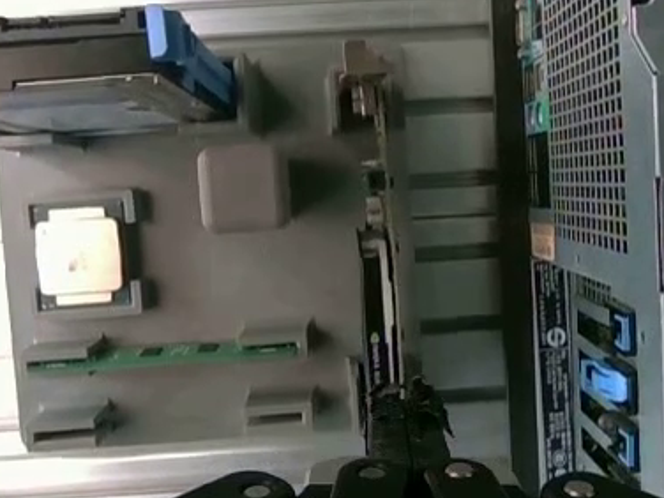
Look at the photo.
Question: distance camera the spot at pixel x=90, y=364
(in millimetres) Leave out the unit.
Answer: 356

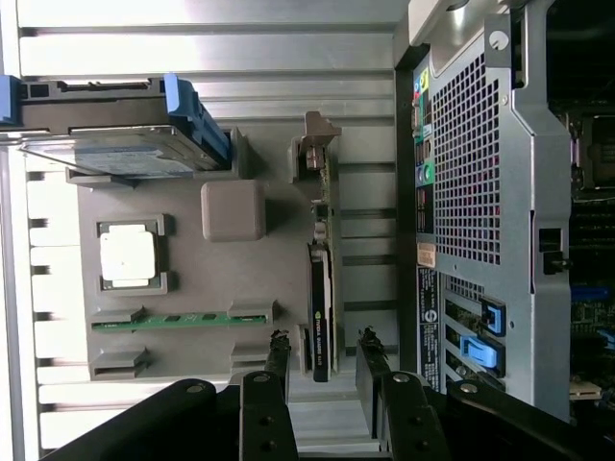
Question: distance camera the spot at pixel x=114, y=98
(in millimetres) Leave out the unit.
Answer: 165

